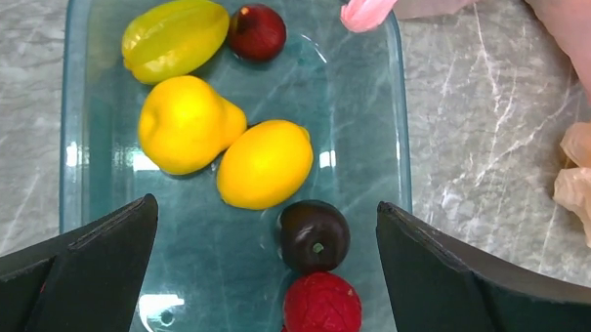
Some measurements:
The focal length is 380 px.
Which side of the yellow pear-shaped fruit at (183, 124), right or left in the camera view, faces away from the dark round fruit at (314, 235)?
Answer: Left.
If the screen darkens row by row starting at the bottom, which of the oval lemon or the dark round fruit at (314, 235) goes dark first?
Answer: The dark round fruit.
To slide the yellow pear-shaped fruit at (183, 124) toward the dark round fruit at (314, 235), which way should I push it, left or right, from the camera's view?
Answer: Right.
